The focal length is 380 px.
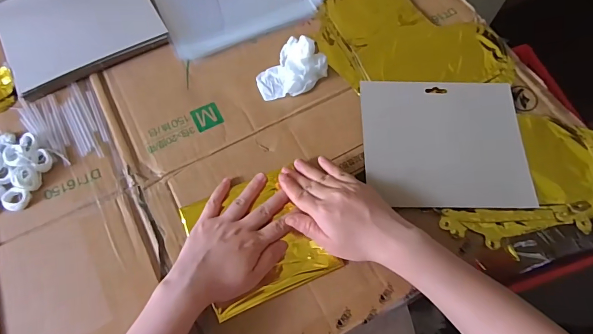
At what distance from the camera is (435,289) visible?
1.178 feet

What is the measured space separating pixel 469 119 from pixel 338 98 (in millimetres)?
165

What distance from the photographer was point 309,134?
46.7 centimetres

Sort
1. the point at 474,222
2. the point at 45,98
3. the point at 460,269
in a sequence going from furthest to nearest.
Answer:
the point at 45,98 → the point at 474,222 → the point at 460,269

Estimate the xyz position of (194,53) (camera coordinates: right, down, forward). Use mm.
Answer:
(-139, -154, 517)

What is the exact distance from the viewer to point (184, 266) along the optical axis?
369 millimetres

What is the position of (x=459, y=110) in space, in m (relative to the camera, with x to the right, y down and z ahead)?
(0.204, -0.071, 0.478)

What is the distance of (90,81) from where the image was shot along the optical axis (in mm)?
502

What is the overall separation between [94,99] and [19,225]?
173mm

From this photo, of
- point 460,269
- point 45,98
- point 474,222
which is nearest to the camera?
point 460,269

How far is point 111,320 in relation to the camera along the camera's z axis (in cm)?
38.3

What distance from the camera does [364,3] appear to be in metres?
0.547

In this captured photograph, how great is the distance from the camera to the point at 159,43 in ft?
1.690

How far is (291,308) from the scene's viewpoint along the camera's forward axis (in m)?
0.397

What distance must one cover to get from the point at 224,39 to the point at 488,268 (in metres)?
0.646

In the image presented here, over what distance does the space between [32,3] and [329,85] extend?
1.414ft

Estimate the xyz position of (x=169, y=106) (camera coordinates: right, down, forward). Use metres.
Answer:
(-0.161, -0.076, 0.484)

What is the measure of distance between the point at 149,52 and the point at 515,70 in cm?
49.1

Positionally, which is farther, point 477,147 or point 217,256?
point 477,147

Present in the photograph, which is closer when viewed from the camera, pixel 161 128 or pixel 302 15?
pixel 161 128

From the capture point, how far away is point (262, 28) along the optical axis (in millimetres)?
540

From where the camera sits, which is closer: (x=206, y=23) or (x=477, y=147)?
(x=477, y=147)

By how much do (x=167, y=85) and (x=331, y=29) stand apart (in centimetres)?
23.6
